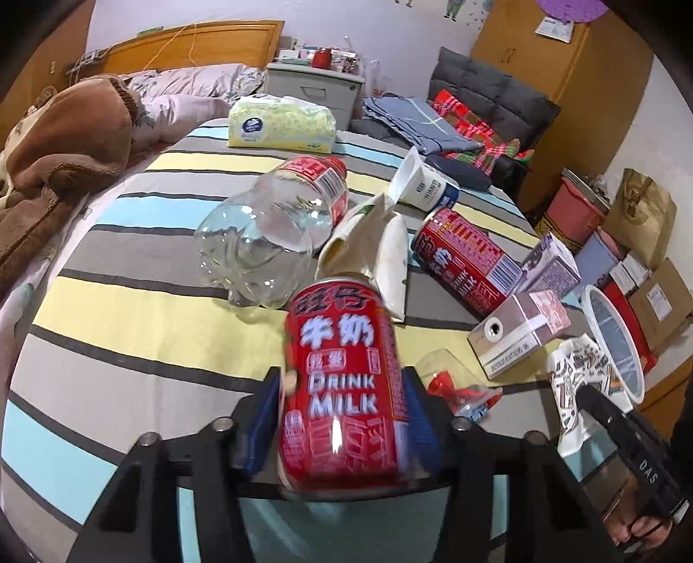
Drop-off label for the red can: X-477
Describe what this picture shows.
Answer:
A gripper holds an object over a striped surface scattered with empty containers and wrappers, in a bedroom with a bed, a nightstand and a dark chair.
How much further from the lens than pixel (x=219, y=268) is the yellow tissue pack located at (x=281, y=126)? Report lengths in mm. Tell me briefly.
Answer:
Roughly 143 millimetres farther from the camera.
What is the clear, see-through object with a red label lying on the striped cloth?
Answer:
It is a plastic bottle.
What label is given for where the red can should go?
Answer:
The label given for the red can is X-477.
